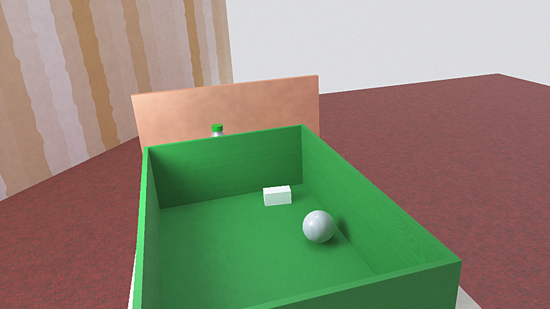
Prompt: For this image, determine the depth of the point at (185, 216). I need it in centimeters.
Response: around 97.1cm

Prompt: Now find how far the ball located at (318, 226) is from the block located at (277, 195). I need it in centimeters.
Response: around 20.4cm

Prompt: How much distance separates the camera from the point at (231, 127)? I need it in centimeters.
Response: around 130.9cm

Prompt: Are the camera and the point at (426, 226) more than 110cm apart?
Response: yes

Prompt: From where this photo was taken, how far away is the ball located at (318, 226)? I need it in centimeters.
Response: around 80.4cm

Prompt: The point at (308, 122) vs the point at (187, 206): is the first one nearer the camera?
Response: no

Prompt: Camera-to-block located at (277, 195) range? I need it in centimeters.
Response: around 98.6cm

